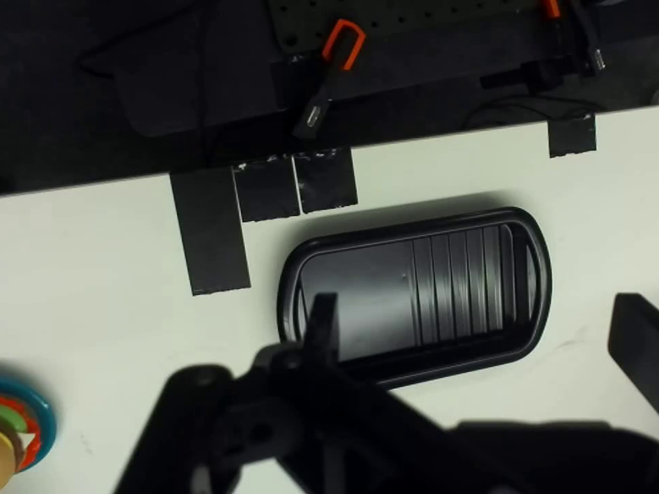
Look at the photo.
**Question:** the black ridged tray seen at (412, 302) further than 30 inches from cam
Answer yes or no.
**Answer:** No

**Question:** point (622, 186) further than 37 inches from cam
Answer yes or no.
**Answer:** No

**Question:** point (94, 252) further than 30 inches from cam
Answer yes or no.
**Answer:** No

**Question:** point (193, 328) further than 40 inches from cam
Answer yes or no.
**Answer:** No

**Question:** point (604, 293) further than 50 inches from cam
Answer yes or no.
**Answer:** No

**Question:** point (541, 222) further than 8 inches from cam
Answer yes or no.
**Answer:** Yes

